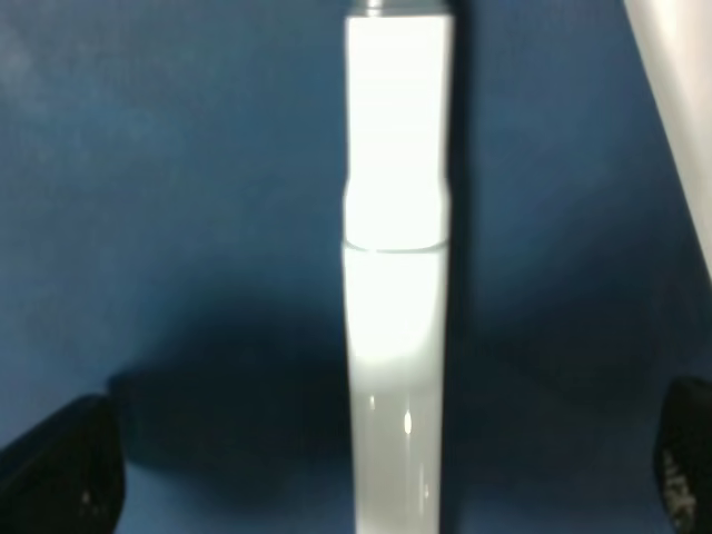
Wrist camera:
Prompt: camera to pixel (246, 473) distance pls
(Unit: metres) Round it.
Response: 0.13 m from the camera.

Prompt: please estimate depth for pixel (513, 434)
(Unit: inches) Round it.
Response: The depth is 5 in.

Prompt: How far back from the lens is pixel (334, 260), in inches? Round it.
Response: 5 in from the camera.

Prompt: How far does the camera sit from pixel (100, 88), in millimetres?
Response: About 103 mm from the camera.

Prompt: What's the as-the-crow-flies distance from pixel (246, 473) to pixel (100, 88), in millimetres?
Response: approx 75 mm

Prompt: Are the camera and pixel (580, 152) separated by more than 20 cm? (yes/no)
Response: No.

